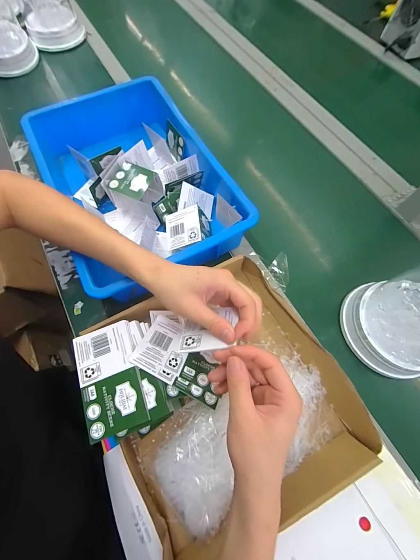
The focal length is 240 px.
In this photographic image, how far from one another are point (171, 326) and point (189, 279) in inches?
4.71

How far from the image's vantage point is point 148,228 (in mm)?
415

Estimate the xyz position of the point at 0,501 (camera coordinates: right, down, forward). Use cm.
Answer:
(-21.3, 22.5, 24.4)

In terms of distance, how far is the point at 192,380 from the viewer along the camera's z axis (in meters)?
0.313

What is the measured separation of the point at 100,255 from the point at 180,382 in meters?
0.190

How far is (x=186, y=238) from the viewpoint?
1.299ft

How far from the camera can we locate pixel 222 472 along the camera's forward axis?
11.56 inches

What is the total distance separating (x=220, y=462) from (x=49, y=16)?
43.23 inches

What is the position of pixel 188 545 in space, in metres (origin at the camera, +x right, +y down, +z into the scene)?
(-0.026, 0.320, 0.290)

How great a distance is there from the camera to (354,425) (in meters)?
0.314

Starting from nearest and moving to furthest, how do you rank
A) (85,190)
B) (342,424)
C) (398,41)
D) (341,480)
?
(341,480) < (342,424) < (85,190) < (398,41)

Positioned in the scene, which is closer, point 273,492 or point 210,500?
point 273,492

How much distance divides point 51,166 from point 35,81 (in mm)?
348

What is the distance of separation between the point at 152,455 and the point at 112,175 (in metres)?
0.444

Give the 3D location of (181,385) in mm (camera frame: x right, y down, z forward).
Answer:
(-37, 134, 306)

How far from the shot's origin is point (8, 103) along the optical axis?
64.7cm

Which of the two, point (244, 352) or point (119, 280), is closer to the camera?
point (244, 352)

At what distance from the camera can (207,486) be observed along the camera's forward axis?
282 millimetres

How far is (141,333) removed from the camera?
1.082 ft

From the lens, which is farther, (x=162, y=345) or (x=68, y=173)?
(x=68, y=173)

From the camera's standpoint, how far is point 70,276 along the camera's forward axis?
429 millimetres

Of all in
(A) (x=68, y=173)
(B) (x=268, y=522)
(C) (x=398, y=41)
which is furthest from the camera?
(C) (x=398, y=41)

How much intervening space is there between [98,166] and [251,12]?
1130 mm
